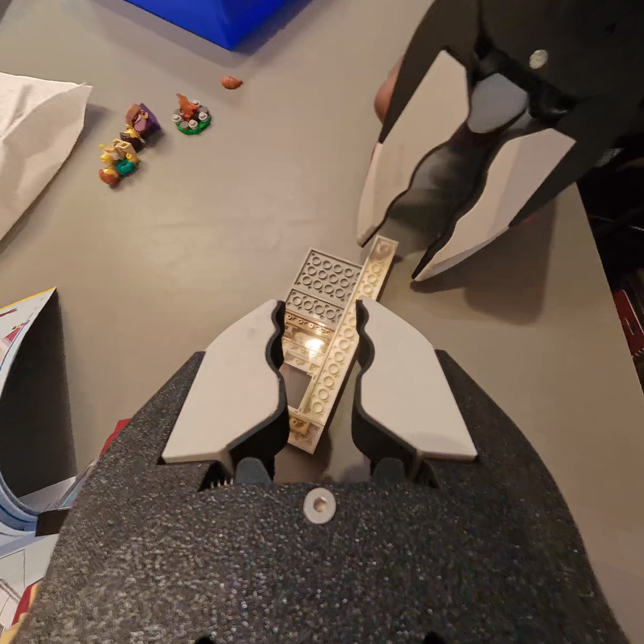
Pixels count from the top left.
Operator: Find the depth of the spot at pixel x=387, y=18.
Robot: roughly 27.1 cm
Operator: Where along the depth axis is the spot at pixel x=454, y=96, counting from the camera?
Robot: roughly 12.2 cm
Operator: the depth at the spot at pixel x=567, y=392?
Robot: roughly 16.2 cm
Operator: Find the distance between the spot at pixel x=387, y=18 and the spot at pixel x=454, y=96.
Robot: roughly 25.2 cm
